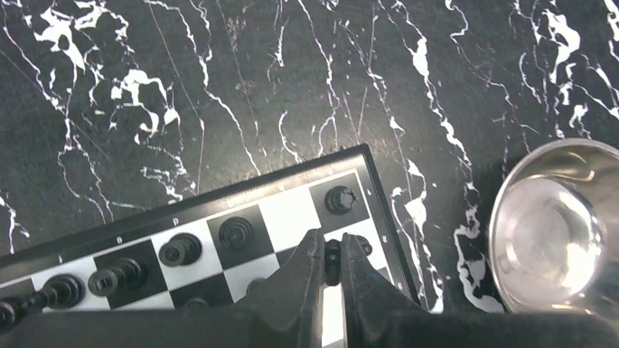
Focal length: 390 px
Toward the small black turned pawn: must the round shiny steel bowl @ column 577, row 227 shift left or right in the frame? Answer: left
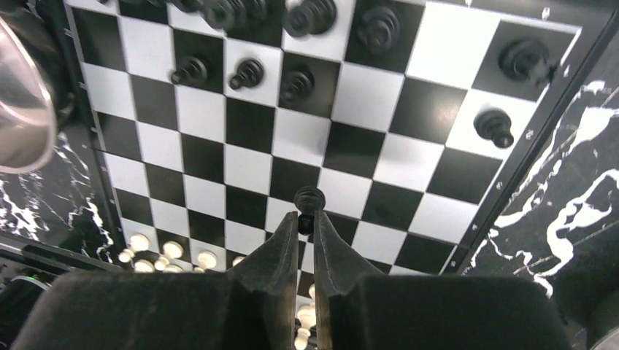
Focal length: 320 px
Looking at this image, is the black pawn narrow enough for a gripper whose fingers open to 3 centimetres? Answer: Yes
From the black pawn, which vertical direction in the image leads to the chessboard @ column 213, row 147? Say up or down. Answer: down
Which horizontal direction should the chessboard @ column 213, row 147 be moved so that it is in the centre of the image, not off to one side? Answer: right
